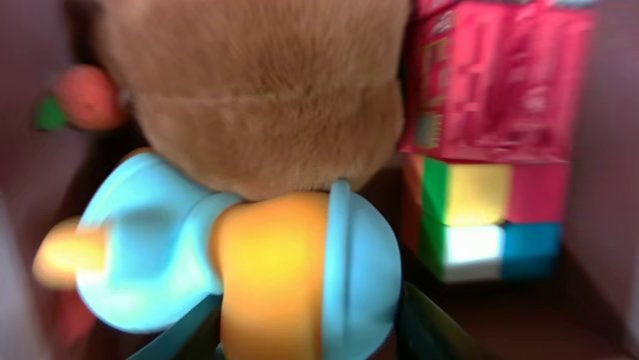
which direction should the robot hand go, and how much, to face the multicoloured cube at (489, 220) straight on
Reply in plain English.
The in-plane displacement between the gripper axis and the multicoloured cube at (489, 220) amounts to 6.6 centimetres right and 0.4 centimetres up.
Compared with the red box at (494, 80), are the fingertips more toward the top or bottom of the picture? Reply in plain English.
The fingertips are closer to the bottom edge than the red box at (494, 80).
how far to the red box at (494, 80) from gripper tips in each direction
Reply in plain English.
In gripper coordinates, the offset from the fingertips to the red box at (494, 80) is 5.5 centimetres right, 5.6 centimetres up and 3.2 centimetres forward.
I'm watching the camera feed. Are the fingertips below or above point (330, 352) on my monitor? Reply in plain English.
In the picture, the fingertips are above point (330, 352).
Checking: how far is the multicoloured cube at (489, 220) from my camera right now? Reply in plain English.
The distance from the camera to the multicoloured cube at (489, 220) is 12.4 centimetres.
